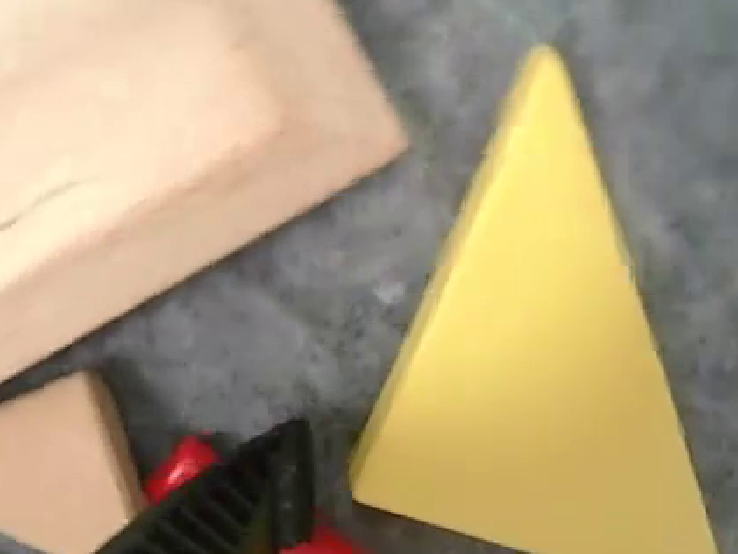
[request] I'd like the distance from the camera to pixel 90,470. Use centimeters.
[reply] about 11.1 cm
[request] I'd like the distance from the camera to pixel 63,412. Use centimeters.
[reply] about 10.9 cm
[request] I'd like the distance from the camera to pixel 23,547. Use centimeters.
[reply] about 12.1 cm
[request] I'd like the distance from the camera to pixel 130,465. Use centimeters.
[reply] about 11.6 cm
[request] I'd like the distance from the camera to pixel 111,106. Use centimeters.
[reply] about 10.3 cm
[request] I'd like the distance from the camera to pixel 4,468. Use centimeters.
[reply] about 10.9 cm
